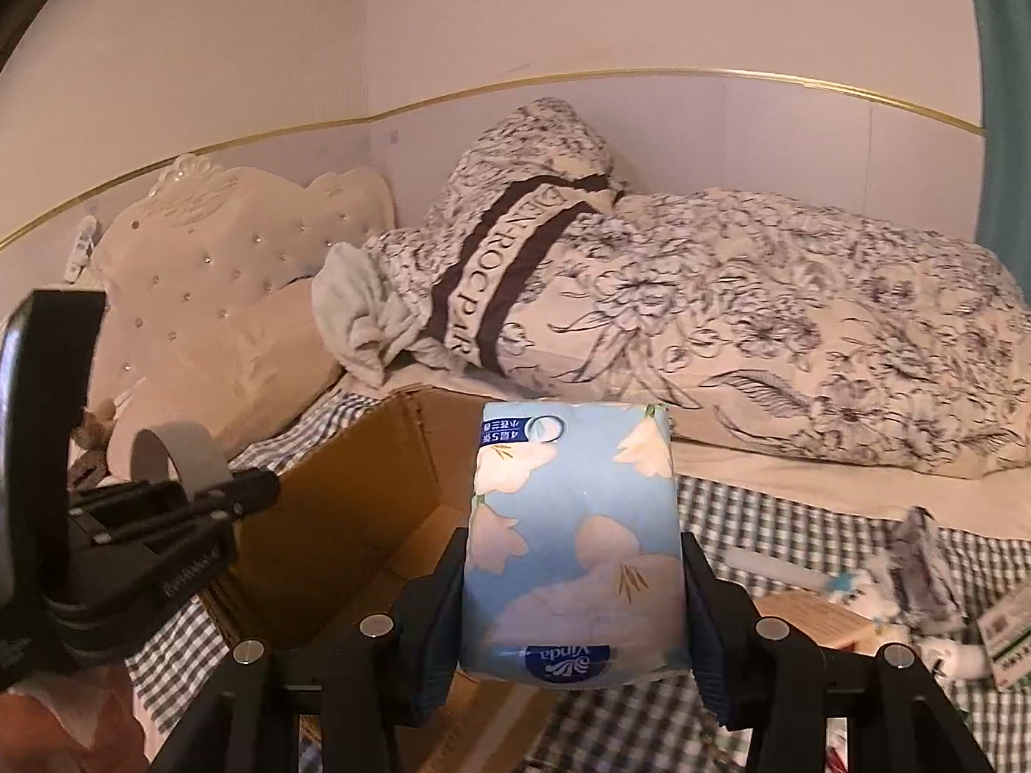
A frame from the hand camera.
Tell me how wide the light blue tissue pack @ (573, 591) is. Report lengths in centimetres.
4.9 centimeters.
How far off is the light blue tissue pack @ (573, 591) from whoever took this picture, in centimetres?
9.3 centimeters.
